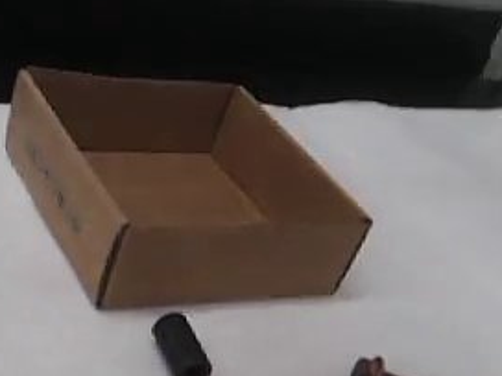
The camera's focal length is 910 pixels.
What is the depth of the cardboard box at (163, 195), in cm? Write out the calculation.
Real span ≈ 18.1 cm
Edge pixels: (23, 184), (364, 212)
Span in pixels = sqrt((364 - 23)^2 + (212 - 184)^2) = 342 px
Distance from the camera = focal length * real span / span in pixels = 910 * 18.1 / 342 = 48.2 cm
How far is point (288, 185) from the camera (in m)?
0.519
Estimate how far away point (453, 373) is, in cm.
46.8
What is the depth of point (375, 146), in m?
0.665
